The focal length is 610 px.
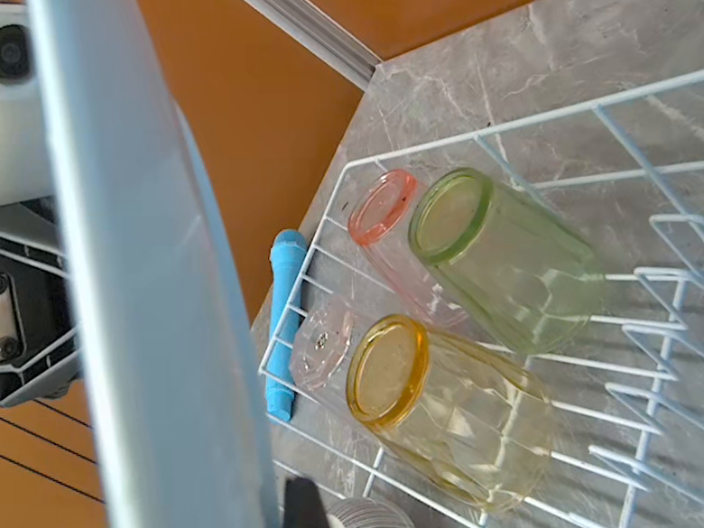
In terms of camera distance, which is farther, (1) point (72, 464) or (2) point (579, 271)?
(1) point (72, 464)

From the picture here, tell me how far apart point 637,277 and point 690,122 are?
0.108 m

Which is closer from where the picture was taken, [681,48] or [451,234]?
[451,234]

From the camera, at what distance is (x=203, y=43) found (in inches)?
32.53

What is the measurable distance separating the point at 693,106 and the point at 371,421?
28.8 centimetres

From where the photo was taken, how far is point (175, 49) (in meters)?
0.808

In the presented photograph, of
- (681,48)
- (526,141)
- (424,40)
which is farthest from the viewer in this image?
(424,40)

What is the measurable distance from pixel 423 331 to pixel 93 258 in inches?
11.72

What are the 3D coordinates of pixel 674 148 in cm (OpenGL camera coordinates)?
(20.7, 7.5, -42.4)

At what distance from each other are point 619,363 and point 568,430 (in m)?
0.048

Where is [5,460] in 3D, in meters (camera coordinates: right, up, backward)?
(-0.442, -0.231, -0.763)

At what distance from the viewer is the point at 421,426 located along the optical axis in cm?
34.6

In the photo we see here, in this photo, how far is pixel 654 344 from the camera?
0.379m

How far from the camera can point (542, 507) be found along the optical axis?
37.7 centimetres

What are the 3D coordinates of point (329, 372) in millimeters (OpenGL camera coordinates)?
(-27, -96, -630)

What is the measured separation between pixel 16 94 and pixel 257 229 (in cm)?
67.8

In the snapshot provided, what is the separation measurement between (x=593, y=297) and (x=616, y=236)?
63 mm

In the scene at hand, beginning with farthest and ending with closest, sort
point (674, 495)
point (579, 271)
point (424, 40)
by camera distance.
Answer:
point (424, 40), point (579, 271), point (674, 495)

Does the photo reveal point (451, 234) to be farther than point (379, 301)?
No

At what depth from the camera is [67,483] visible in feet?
2.627

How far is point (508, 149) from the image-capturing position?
1.836 ft

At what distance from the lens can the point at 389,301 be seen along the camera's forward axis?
0.603 m

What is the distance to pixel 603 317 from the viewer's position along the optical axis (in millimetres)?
393
